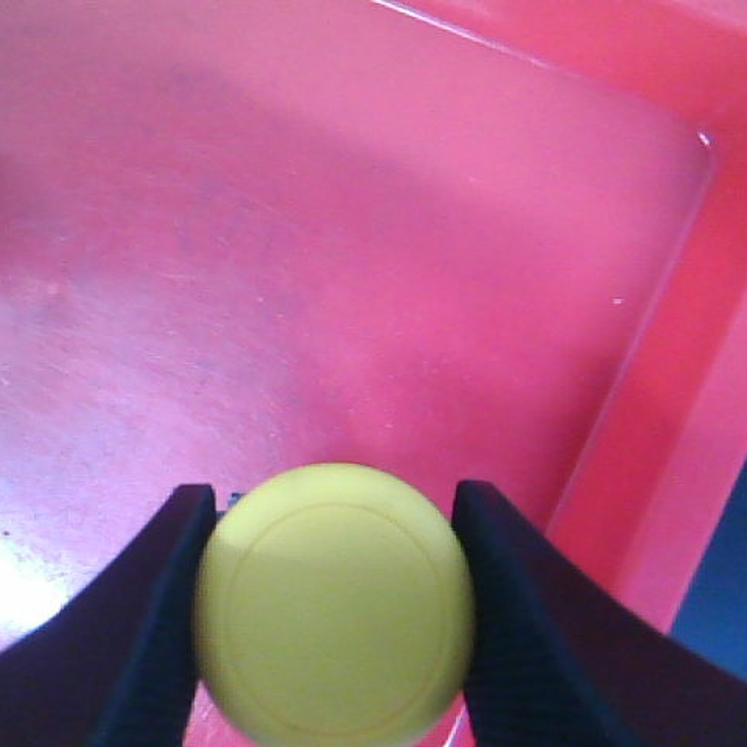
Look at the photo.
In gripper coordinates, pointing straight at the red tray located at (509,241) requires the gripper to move up.
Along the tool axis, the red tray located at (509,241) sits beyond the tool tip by 10.7 centimetres.
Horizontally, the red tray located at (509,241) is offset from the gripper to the right.
